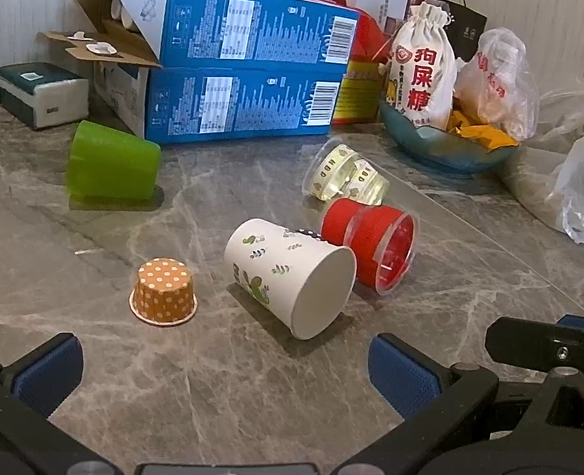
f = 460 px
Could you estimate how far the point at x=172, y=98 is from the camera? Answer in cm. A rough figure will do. Its depth is about 52 cm.
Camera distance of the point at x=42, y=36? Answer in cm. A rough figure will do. 59 cm from the camera.
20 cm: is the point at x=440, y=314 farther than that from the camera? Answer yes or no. yes
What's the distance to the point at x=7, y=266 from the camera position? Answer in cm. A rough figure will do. 31 cm, roughly.
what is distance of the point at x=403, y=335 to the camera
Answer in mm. I'd say 354 mm.
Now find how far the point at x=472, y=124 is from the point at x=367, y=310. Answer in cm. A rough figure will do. 45 cm or so.
